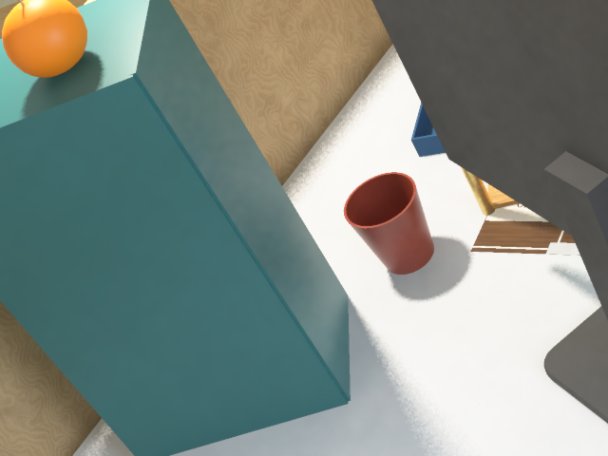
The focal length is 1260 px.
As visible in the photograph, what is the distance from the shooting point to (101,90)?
1.087m

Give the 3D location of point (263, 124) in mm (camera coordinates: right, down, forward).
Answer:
(-53, -135, 1661)

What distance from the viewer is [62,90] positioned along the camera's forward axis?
1114mm

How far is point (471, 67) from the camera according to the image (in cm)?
111.7

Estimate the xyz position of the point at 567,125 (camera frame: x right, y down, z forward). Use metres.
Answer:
(0.215, -0.083, 1.025)

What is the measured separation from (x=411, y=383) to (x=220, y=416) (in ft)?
0.693

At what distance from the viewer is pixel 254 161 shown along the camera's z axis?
1.305m

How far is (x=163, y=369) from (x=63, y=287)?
149 mm

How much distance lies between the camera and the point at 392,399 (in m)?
1.333

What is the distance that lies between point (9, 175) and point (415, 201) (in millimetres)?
469

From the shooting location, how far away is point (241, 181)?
1.249m

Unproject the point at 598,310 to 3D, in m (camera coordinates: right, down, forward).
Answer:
(0.301, 0.084, 1.284)

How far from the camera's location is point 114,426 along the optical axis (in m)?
1.384

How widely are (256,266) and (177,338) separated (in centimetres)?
13.2

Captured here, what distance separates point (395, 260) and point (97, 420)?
0.411m

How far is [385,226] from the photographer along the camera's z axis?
54.92 inches

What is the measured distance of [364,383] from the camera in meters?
1.368
